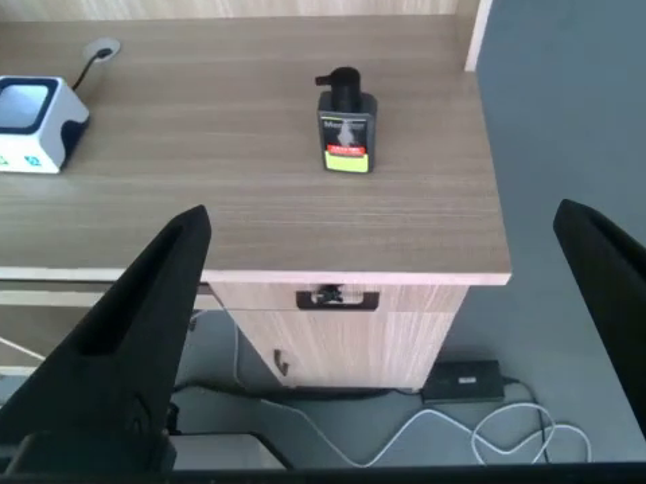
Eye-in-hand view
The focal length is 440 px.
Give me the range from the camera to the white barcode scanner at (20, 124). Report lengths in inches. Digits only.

21.9

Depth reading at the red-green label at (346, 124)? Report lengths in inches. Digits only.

18.4

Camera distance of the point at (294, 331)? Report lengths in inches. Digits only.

27.1

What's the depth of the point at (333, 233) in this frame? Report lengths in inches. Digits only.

19.7

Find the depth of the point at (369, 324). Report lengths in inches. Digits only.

25.2

